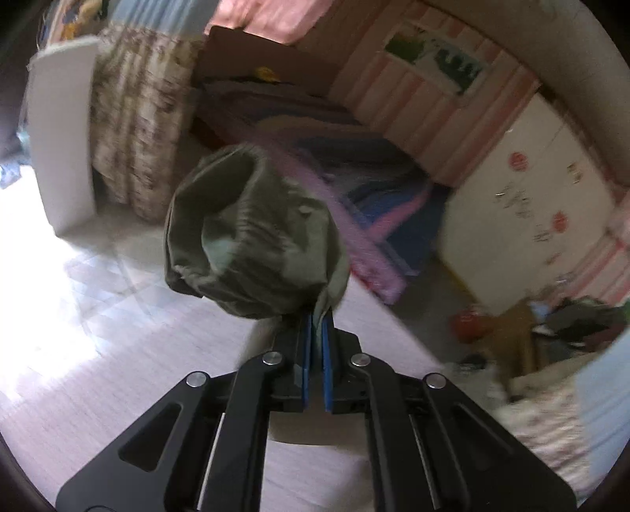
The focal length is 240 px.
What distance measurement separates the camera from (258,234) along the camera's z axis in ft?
0.34

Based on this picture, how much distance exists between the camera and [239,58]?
1.64 meters

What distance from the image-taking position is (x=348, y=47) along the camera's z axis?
247.1cm

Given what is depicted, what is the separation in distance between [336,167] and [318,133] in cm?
47.6

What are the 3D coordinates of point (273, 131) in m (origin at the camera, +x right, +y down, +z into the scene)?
(-0.264, -0.757, 1.383)

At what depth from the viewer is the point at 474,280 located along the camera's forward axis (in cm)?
222.8

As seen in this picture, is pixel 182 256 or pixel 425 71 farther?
pixel 425 71

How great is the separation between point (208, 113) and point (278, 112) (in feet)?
1.89

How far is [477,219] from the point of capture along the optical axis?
6.672 ft

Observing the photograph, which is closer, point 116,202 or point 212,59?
point 116,202

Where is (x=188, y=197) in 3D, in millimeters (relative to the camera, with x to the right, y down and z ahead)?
(-66, -28, 111)

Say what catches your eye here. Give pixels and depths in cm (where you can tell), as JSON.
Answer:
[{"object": "olive sleeve cuff", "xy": [252, 236], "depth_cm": 10.2}, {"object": "white cabinet", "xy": [524, 205]}]

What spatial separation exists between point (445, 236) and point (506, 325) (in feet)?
3.75

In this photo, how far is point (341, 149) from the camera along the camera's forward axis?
1597 millimetres

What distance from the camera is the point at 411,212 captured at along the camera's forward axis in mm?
1464

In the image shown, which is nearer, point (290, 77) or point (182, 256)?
point (182, 256)

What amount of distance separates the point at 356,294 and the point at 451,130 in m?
2.86

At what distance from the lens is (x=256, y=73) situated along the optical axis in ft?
6.15
